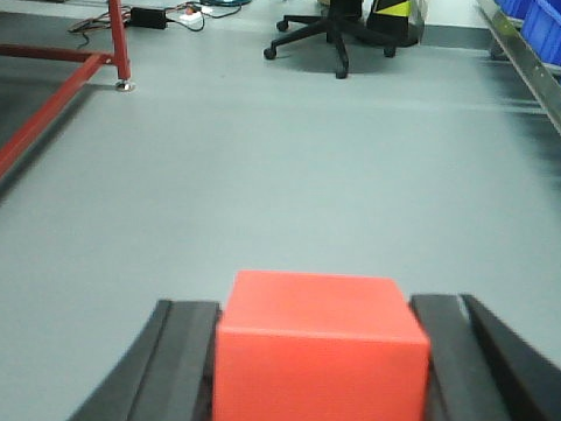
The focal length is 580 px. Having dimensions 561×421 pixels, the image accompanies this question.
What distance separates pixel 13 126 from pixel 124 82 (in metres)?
0.45

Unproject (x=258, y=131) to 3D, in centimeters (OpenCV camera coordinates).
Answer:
(-8.2, -29.8, 213.9)

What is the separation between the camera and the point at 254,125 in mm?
2169

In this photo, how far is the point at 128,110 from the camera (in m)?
2.24

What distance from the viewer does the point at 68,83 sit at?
207.9 cm

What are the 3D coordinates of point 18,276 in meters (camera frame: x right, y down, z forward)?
(-0.673, 0.169, 1.540)

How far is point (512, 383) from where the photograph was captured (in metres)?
0.09

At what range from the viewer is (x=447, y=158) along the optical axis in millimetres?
2017

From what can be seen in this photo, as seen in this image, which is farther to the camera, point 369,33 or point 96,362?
point 369,33

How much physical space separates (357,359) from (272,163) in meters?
1.89

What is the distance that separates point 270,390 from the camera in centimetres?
9.3

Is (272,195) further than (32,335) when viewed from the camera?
Yes

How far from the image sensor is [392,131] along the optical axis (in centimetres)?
215.9

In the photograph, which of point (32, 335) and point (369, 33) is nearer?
point (32, 335)

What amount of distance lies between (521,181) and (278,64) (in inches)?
47.91

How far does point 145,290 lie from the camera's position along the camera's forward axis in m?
1.50

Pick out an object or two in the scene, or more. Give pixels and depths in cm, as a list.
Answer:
- magnetic block (318, 384): 9.3 cm

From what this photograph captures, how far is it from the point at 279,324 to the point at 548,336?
1.49 metres
